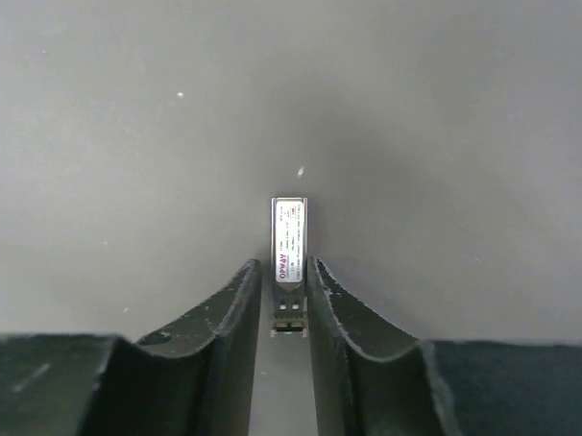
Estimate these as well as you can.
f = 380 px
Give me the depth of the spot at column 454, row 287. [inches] about 6.2 inches
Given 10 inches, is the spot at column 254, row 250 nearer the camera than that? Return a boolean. true
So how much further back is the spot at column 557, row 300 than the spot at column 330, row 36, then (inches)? about 1.2 inches
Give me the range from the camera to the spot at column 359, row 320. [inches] about 3.5 inches
